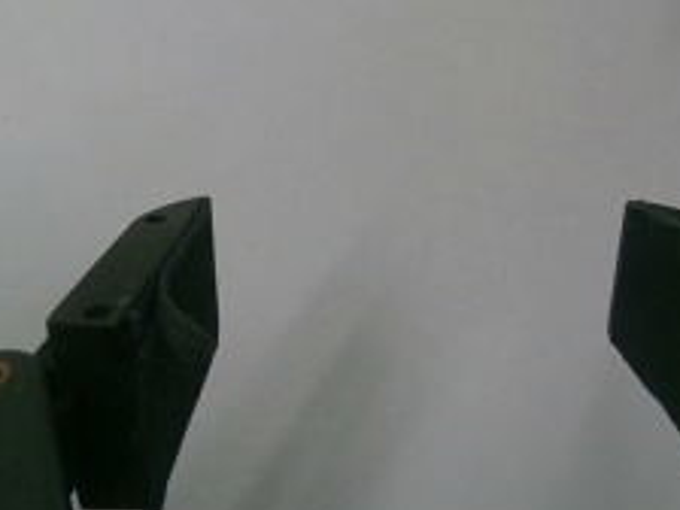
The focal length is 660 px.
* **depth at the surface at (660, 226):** 0.093 m
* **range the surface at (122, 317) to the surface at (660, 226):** 0.074 m
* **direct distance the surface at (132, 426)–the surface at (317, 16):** 0.186 m
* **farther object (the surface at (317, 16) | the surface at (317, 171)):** the surface at (317, 16)
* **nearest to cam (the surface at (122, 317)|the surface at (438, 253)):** the surface at (122, 317)
